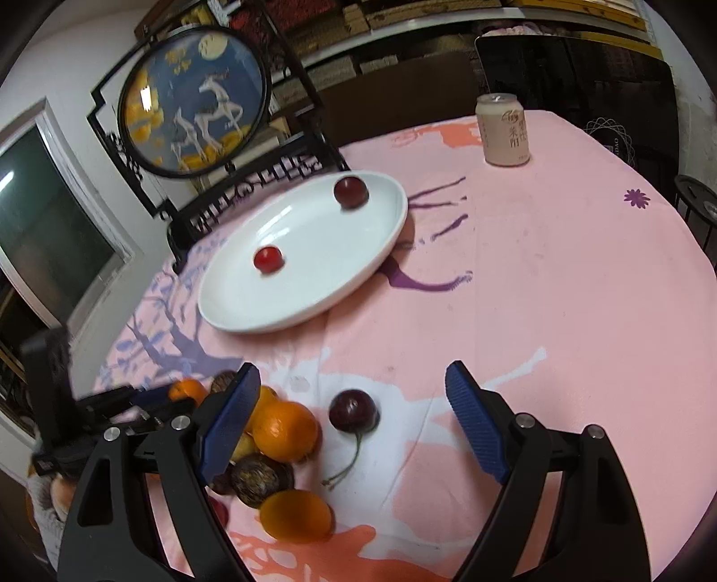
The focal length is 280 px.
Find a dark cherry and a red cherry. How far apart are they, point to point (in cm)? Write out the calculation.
Dark cherry: at (349, 190), depth ≈ 31.5 cm
Red cherry: at (267, 259), depth ≈ 29.0 cm
Offset across the image ≈ 12.4 cm
Depth offset = 31.5 - 29.0 = 2.5 cm
Total distance = sqrt(offset across the image^2 + depth offset^2) = sqrt(12.4^2 + 2.5^2) = 12.6 cm
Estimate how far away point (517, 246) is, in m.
0.201
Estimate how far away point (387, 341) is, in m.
0.195
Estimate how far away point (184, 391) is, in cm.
20.5
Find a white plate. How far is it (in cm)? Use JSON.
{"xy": [332, 249], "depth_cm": 29.3}
